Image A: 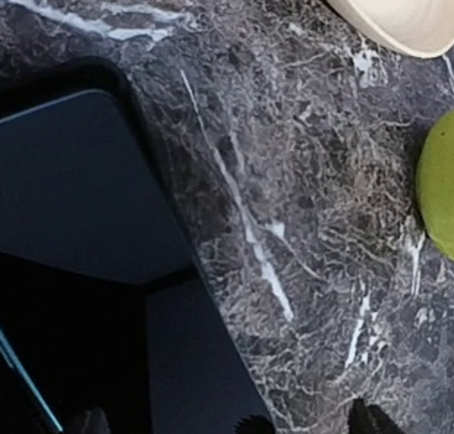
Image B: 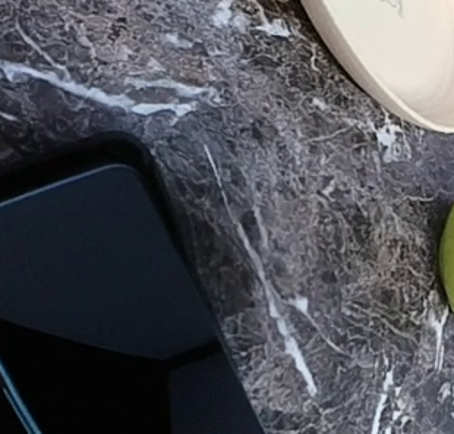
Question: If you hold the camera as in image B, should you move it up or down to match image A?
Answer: Down

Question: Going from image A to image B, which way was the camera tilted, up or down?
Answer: Up

